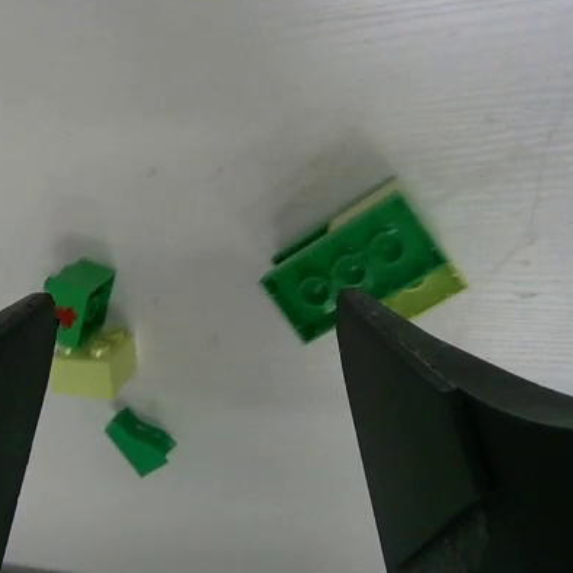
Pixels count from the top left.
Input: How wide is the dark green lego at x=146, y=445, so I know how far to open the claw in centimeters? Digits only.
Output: 2.1
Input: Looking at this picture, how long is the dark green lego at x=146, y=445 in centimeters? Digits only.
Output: 3.4
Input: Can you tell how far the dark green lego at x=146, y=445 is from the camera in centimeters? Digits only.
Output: 28.6
